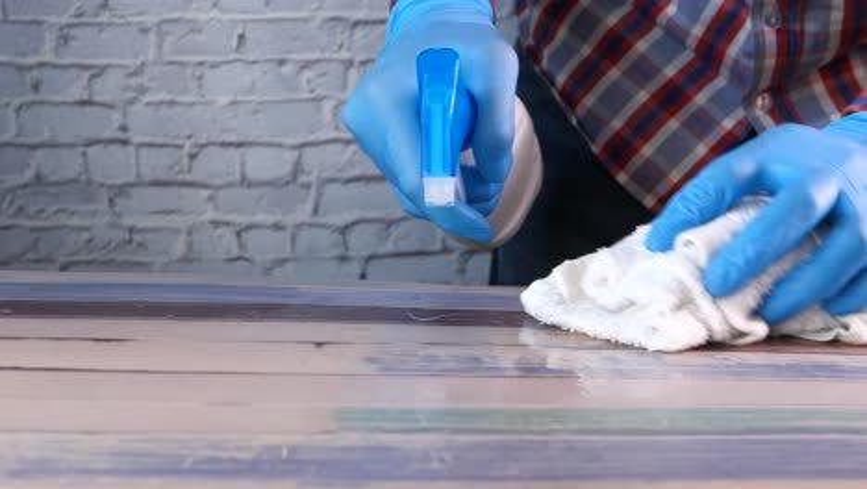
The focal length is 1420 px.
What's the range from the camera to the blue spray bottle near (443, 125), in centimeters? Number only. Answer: 80.6
